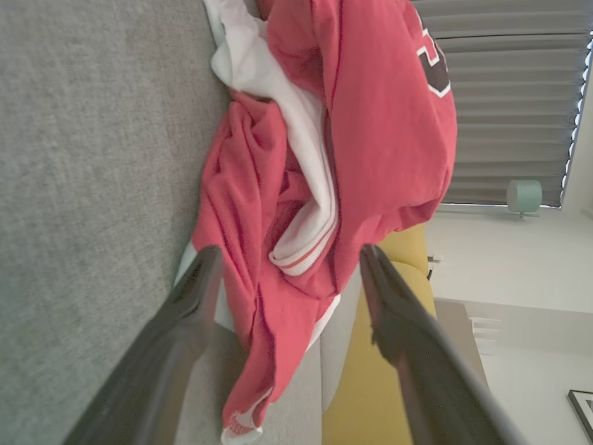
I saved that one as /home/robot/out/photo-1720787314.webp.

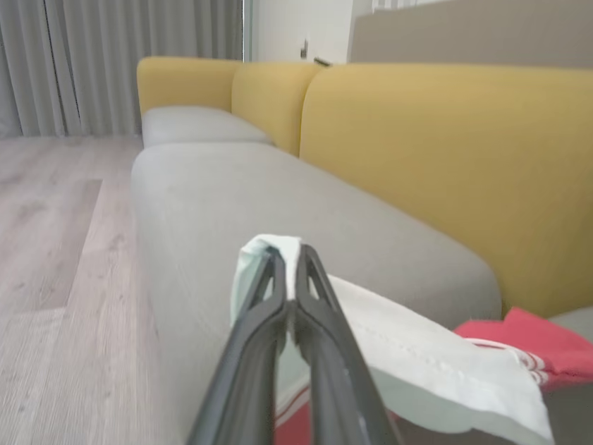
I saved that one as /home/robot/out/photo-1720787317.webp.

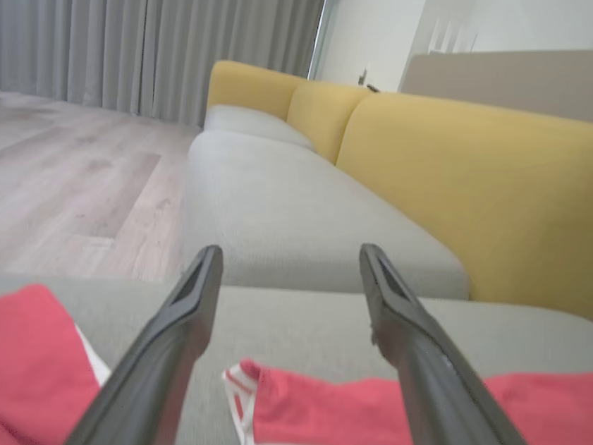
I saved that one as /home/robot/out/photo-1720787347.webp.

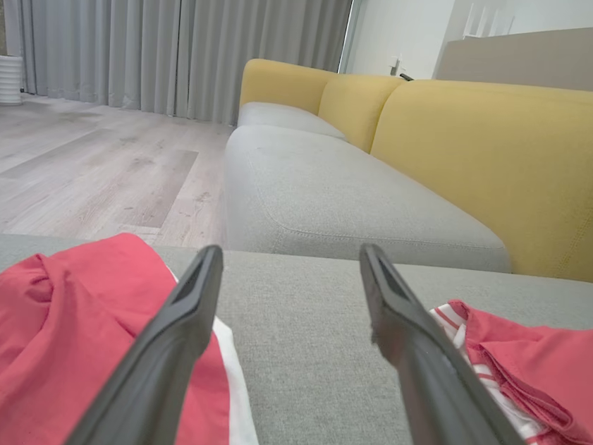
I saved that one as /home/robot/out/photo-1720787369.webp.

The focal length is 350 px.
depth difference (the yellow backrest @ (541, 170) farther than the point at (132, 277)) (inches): 20
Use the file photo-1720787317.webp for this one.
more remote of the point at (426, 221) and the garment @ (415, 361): point at (426, 221)
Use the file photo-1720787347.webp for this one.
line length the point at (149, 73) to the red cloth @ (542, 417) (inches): 147
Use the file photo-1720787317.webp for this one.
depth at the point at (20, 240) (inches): 49
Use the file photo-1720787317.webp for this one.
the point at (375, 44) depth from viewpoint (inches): 59
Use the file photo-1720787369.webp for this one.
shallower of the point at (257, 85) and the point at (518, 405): point at (518, 405)
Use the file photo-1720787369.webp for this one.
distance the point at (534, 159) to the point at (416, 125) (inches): 23
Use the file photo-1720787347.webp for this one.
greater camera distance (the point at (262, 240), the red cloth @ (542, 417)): point at (262, 240)
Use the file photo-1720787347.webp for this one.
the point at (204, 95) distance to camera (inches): 136
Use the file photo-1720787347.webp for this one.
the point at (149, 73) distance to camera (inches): 128
